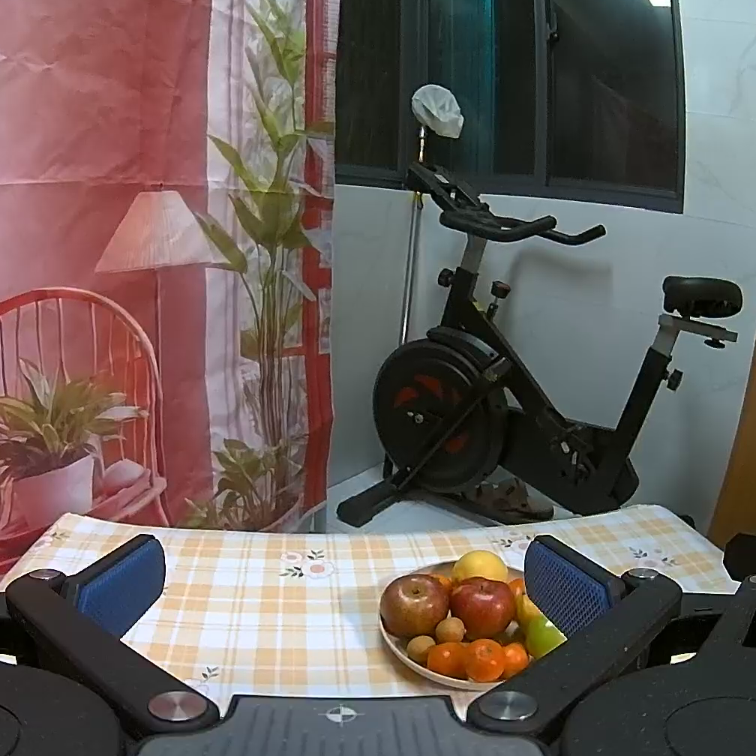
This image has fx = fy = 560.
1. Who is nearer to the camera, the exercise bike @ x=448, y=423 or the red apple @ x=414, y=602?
the red apple
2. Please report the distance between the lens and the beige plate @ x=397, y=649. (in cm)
47.1 centimetres
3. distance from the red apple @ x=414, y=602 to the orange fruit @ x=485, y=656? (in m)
0.091 metres
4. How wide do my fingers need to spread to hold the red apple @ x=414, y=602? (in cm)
6.5 centimetres
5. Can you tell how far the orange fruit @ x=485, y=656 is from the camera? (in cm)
42.7 centimetres
